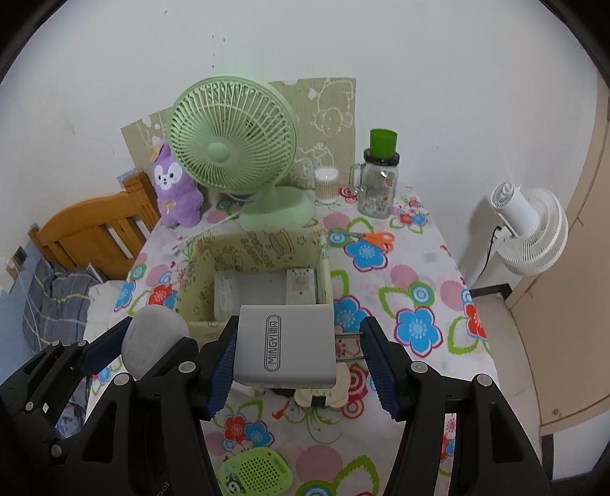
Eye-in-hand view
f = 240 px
which farther the spot at (212, 334) or the spot at (394, 270) ... spot at (394, 270)
the spot at (344, 126) depth estimate (inches) ... 18.5
Euclidean distance the spot at (394, 270) to the spot at (212, 334) (inches) ... 12.2
the spot at (478, 132) to the spot at (164, 298) straight line (inches) ... 33.8
the spot at (478, 132) to the spot at (361, 409) depth separation (inches) ... 7.3
viewer distance to the spot at (164, 298) (inches) ... 15.4
the spot at (440, 197) depth estimate (inches) ... 23.9
d(the spot at (440, 197), the spot at (361, 409)) (inches) ... 24.6
